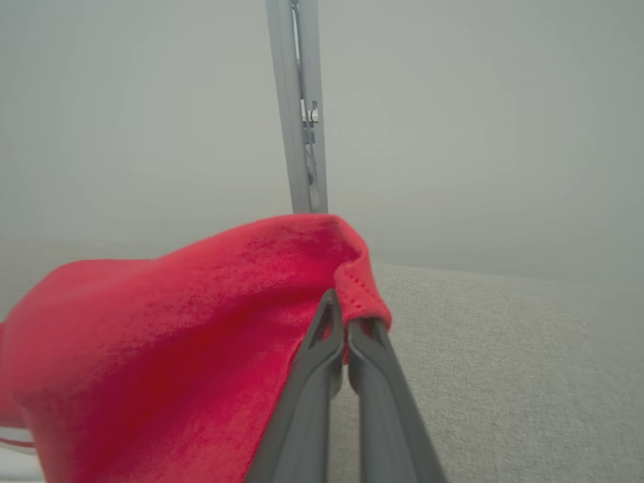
Looking through the camera, the surface at <36, 202> is about 90.1 cm away.
Looking through the camera, the surface at <563, 310> is about 30.2 cm away.
Looking through the camera, the surface at <43, 51> is about 67.5 cm away.
Looking through the camera, the surface at <288, 168> is about 65.6 cm away.
Looking through the camera, the surface at <555, 243> is about 57.1 cm away.
Looking through the camera, the surface at <110, 206> is about 83.5 cm away.
